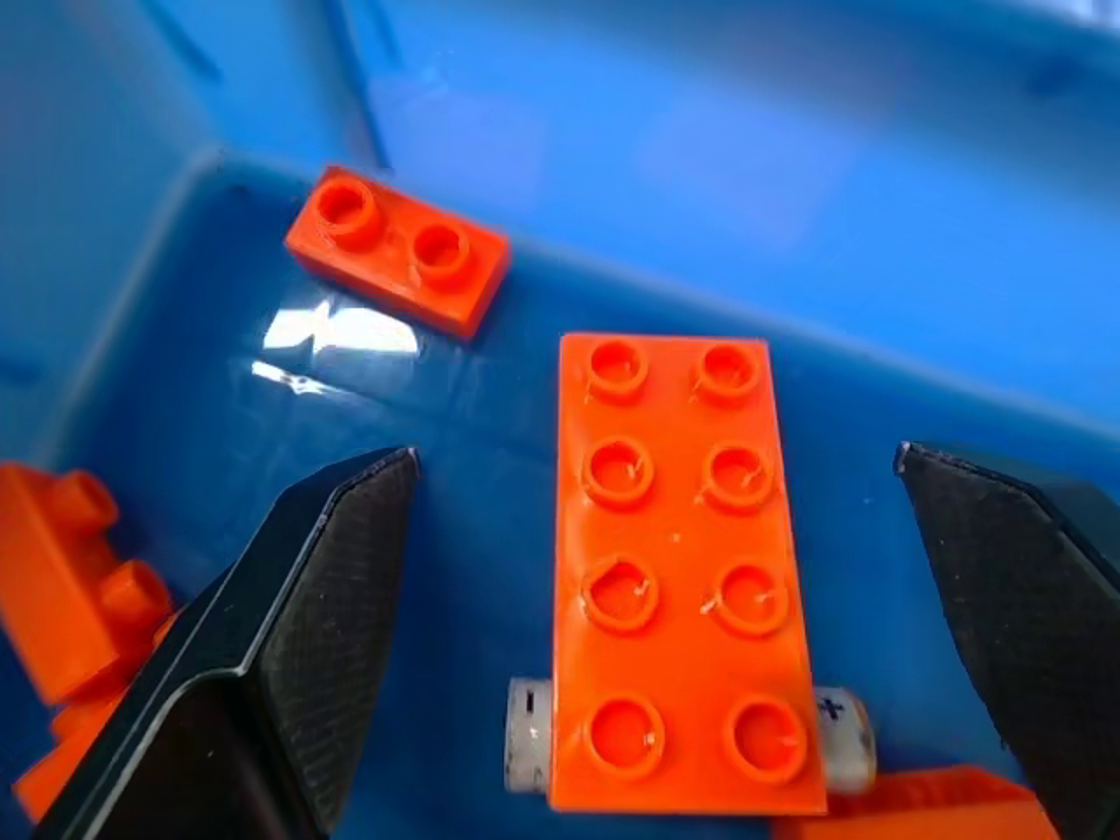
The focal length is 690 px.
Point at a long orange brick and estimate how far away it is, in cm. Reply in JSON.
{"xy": [681, 595], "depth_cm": 8.1}
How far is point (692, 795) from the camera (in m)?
0.07
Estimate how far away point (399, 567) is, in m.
0.09
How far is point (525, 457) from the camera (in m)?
0.11
